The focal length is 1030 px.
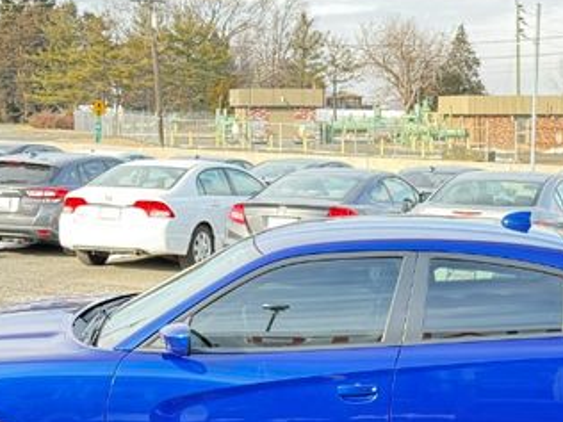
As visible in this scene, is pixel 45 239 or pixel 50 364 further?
pixel 45 239

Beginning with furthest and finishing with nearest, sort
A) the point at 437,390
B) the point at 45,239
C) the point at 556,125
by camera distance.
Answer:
the point at 556,125
the point at 45,239
the point at 437,390

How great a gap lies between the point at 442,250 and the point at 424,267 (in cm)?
11

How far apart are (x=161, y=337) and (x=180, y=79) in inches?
2966

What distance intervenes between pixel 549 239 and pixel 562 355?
0.67m

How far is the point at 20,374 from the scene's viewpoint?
4.12 m

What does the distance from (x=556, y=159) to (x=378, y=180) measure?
40.1 metres

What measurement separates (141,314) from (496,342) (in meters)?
1.53

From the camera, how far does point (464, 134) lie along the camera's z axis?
56.4 meters

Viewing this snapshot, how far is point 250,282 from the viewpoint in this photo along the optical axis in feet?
13.9

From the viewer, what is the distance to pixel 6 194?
14.5 metres

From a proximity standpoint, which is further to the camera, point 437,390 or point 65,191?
point 65,191

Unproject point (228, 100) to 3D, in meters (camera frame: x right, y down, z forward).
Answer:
(-3.92, -8.32, 78.30)

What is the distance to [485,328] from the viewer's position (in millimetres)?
4052

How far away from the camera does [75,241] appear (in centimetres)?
1319

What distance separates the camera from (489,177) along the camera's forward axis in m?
12.1

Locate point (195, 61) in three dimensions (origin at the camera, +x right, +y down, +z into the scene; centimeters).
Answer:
(-647, -1128, 7855)

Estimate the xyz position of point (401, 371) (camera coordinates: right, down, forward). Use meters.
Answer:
(0.47, 0.62, 3.95)

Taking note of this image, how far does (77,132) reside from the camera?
75288 millimetres

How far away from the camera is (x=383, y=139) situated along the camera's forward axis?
5722 cm

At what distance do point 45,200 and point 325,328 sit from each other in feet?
35.5

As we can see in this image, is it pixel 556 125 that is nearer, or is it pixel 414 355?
pixel 414 355

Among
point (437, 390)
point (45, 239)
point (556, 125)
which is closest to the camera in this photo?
point (437, 390)
